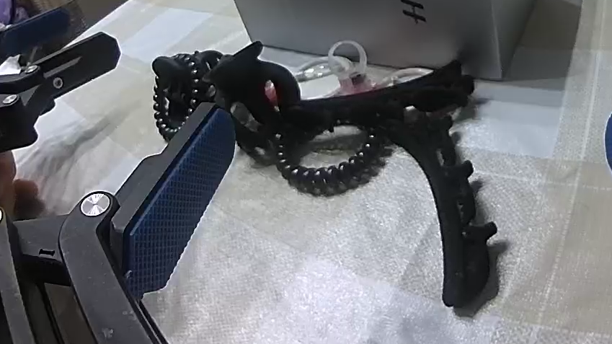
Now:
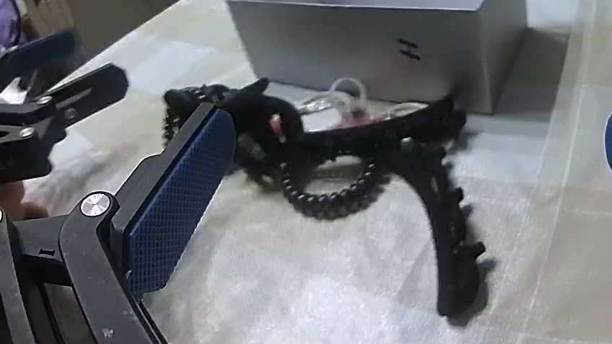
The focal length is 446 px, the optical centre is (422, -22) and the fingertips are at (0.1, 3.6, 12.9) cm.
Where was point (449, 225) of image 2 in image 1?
[457, 203]
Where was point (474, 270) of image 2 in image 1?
[485, 253]
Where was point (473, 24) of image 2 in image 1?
out of view
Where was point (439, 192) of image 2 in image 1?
[445, 166]
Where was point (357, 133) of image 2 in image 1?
[357, 102]
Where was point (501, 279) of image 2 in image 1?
[514, 264]
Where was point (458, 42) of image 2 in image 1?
[465, 4]
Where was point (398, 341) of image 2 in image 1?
[400, 332]
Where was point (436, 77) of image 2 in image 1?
[443, 40]
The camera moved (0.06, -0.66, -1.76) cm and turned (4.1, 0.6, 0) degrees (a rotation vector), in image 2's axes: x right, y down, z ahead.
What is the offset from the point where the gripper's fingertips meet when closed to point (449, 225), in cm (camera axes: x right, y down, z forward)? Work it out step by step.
Same point in image 1: (457, 203)
Lens distortion: too large to triangulate
Depth by eye ~ 16.3 cm
Right of the camera ~ 1.1 cm
Down from the camera ~ 10.2 cm
From the fingertips = (right, down, depth) - fingertips = (1.1, 10.2, 16.3) - (0.1, 3.6, 12.9) = (1.0, 6.6, 3.4) cm
Is that point where the fingertips would close? no
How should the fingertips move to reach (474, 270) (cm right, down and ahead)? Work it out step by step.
Same point in image 1: (485, 253)
Lens distortion: too large to triangulate
Depth by eye ~ 14.1 cm
Right of the camera ~ 2.0 cm
Down from the camera ~ 11.0 cm
From the fingertips = (right, down, depth) - fingertips = (2.0, 11.0, 14.1) - (0.1, 3.6, 12.9) = (1.9, 7.4, 1.2) cm
Is that point where the fingertips would close? no
